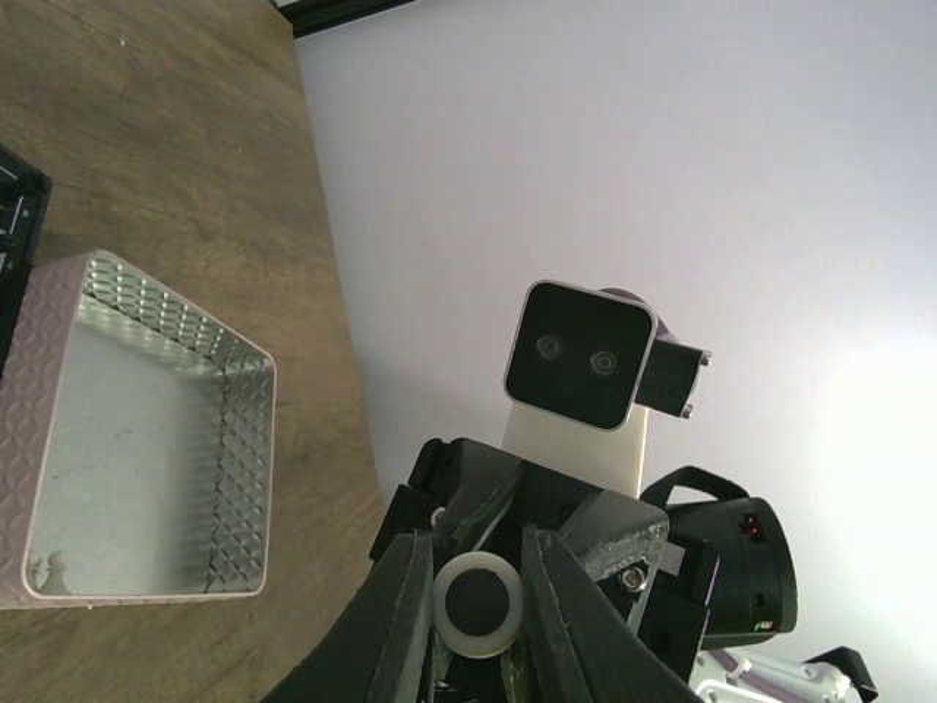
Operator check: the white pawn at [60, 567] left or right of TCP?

Left.

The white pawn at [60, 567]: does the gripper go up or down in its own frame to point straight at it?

Down.

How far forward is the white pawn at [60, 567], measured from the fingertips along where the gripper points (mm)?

147mm.

